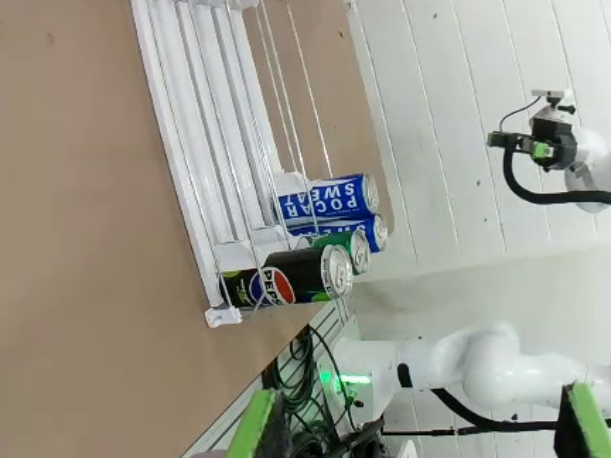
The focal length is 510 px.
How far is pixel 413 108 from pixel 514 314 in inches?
37.87

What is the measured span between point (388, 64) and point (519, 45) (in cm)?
53.7

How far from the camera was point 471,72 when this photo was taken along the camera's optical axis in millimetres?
1852

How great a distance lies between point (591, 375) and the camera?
0.822 meters

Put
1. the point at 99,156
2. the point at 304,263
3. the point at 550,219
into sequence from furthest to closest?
the point at 550,219, the point at 304,263, the point at 99,156

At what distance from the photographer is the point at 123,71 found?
18.46 inches

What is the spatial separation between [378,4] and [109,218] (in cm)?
181.1

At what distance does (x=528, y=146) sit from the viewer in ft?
2.731

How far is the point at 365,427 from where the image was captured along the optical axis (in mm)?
1112

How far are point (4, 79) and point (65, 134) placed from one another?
0.244 ft

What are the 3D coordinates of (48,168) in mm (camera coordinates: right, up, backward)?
(-210, 49, -382)

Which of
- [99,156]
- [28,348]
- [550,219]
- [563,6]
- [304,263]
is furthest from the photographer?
[550,219]

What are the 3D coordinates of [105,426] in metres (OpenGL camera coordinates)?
(-0.173, -0.166, -0.392)

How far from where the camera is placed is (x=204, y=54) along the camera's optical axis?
579 mm

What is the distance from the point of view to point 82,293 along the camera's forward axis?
1.305 feet

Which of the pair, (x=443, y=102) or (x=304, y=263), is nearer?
(x=304, y=263)

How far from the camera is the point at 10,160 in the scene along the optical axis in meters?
0.349

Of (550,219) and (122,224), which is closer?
(122,224)

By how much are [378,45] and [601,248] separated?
1222 mm

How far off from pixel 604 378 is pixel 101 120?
2.965ft

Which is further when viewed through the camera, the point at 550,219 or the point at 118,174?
the point at 550,219

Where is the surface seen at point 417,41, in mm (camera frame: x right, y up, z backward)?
(437, 747, -1910)

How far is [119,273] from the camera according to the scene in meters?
0.439
